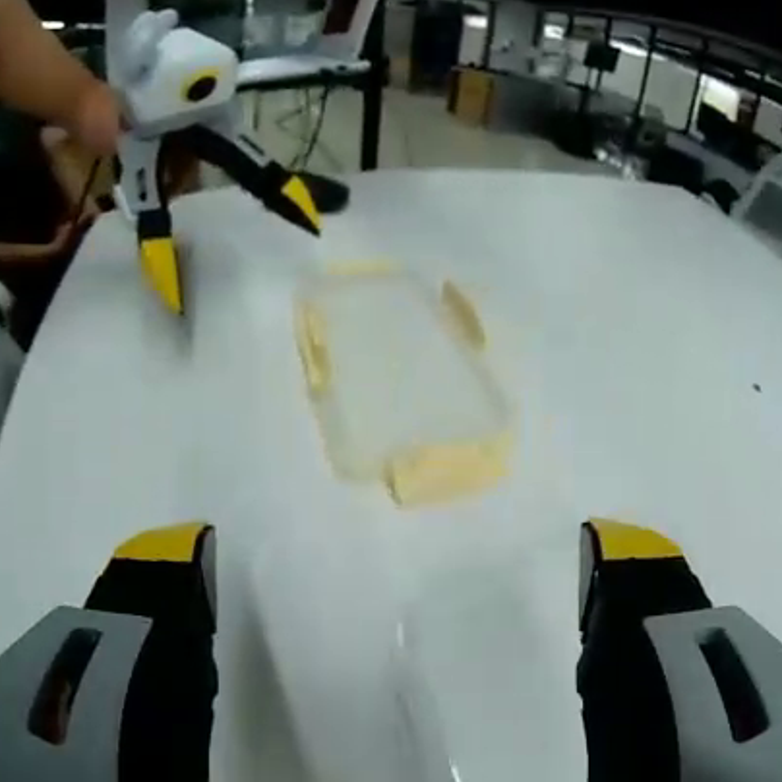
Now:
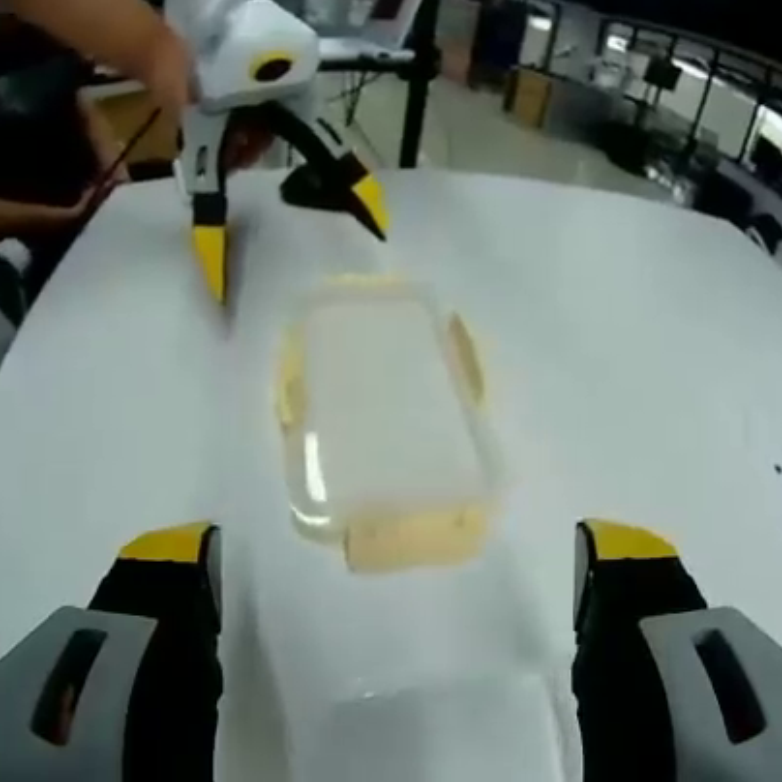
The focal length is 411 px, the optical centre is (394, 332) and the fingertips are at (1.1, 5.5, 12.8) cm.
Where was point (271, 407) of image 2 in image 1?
[296, 373]
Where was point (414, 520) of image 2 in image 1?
[446, 450]
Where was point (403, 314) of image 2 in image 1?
[396, 291]
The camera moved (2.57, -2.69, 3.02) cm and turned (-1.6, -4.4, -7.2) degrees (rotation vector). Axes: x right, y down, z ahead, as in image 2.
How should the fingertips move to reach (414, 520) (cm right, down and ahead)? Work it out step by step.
Same point in image 1: (446, 450)
Lens distortion: too large to triangulate
Depth by eye ~ 17.6 cm
Right of the camera ~ 0.9 cm
Down from the camera ~ 8.7 cm
From the fingertips = (right, down, depth) - fingertips = (0.9, 8.7, 17.6) - (1.1, 5.5, 12.8) = (-0.2, 3.2, 4.8) cm
Between the fingers? no
